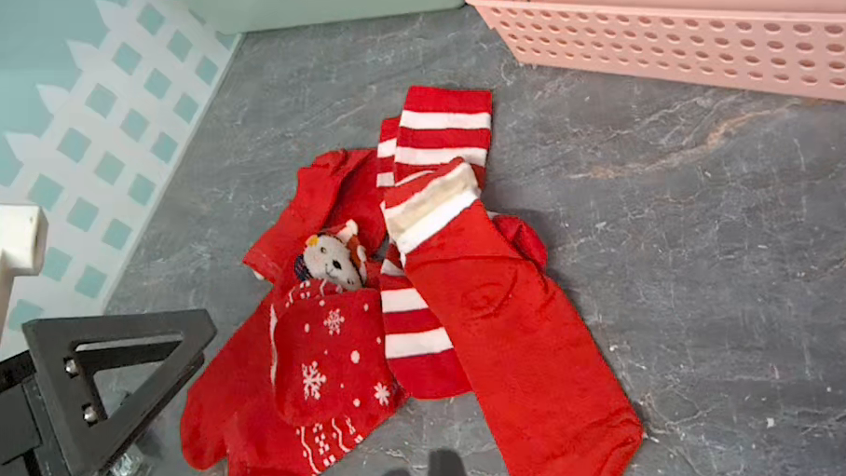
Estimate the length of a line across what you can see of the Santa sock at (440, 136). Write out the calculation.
True span ≈ 7.8 cm
Opposite edges: (398, 134), (490, 139)
Span in the image = √((490 − 398)² + (139 − 134)²) = 92 px
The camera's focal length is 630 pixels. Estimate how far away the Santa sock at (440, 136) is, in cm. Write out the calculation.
Distance = focal length × true span / span in the image = 630 × 7.8 / 92 = 53.4 cm
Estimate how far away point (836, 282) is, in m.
0.342
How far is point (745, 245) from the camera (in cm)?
37.7
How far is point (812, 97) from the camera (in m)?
0.400
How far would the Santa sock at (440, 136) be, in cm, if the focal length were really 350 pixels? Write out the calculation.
Distance = focal length × true span / span in the image = 350 × 7.8 / 92 = 29.7 cm
